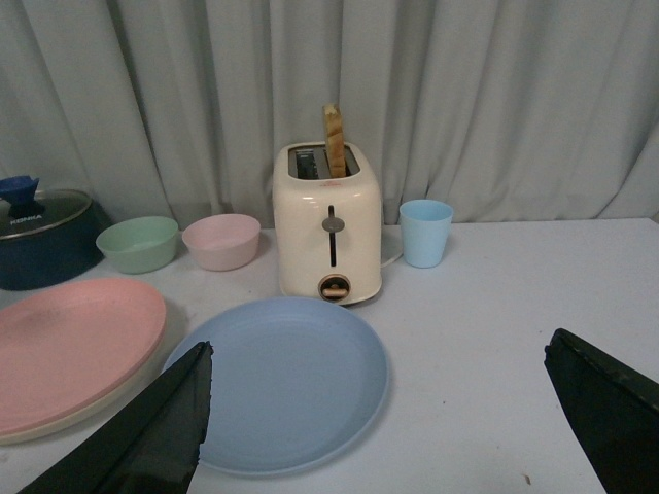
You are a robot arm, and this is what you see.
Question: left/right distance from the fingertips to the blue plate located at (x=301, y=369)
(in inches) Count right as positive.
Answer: -1.6

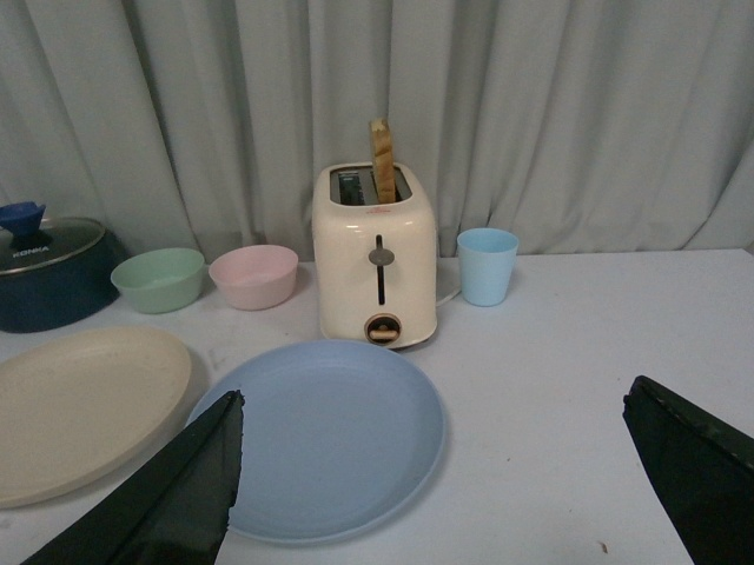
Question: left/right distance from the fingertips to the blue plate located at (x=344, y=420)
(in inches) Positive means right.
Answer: -1.6

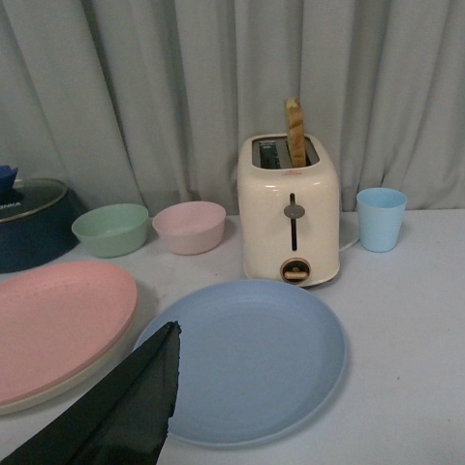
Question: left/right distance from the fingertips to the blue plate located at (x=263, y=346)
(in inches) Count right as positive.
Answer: -1.6

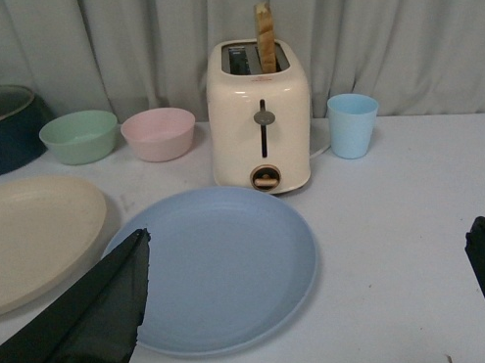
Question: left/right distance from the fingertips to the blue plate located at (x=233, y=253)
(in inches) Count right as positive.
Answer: -1.6

